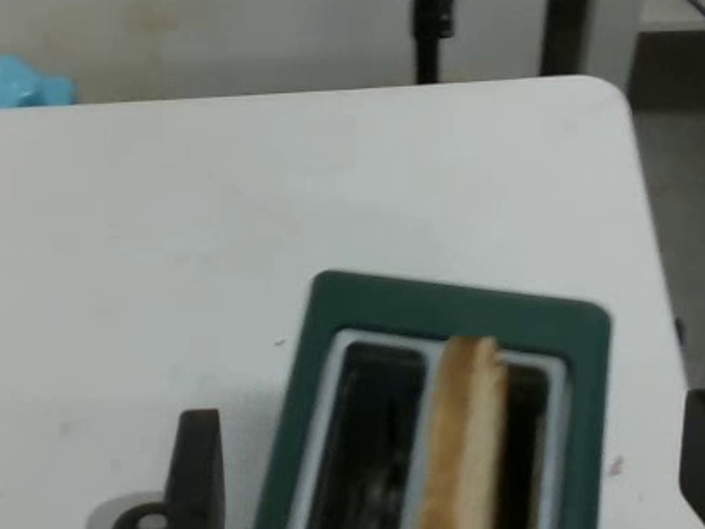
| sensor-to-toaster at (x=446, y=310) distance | 17in |
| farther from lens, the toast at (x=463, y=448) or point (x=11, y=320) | point (x=11, y=320) |
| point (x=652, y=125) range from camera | 59in |
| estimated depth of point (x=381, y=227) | 26in |
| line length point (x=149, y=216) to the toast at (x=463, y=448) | 15in |
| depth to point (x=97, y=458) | 23in |
